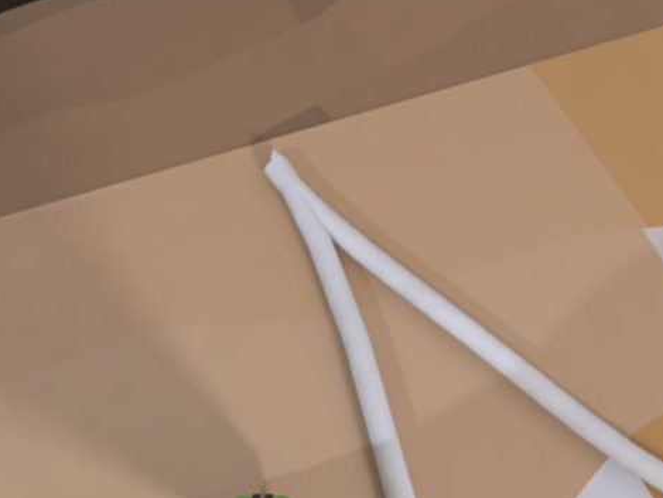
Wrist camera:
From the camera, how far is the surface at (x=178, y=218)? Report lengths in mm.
171 mm.
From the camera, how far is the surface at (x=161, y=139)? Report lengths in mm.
180 mm.
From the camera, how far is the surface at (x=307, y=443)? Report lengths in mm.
154 mm.
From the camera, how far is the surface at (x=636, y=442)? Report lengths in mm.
172 mm.
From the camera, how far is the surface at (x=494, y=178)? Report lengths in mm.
198 mm.
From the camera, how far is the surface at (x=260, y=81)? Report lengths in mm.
196 mm.
